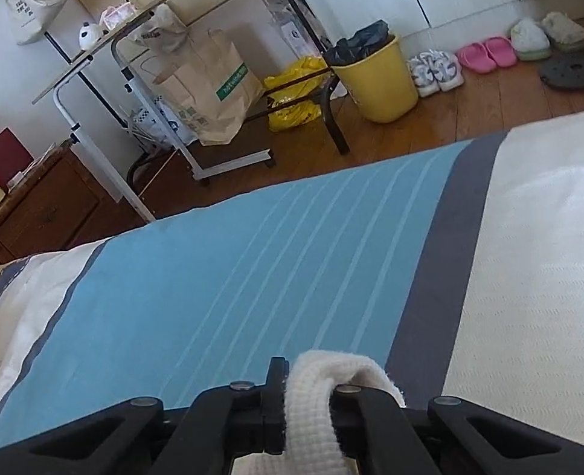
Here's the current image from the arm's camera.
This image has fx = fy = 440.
What depth would a depth sensor at the camera report for point (142, 62)? Give it in m. Roughly is fine. about 1.56 metres
For my depth test, please say which of point (244, 299) and point (555, 394) is the farther object. point (244, 299)
How far off is point (72, 101) from whoever took this picture? Give it in m. Roughly is fine. about 1.63 metres
